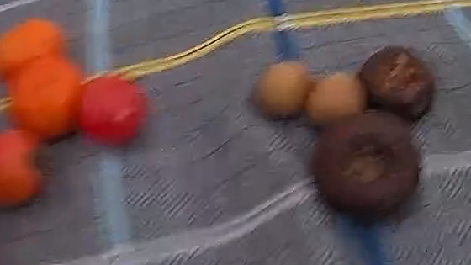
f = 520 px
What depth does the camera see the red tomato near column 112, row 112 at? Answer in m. Approximately 0.207 m.
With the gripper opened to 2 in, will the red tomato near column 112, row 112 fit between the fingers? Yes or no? Yes.
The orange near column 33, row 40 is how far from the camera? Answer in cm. Depth: 23.4 cm.
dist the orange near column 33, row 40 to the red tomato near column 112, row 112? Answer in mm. Estimated: 68 mm.
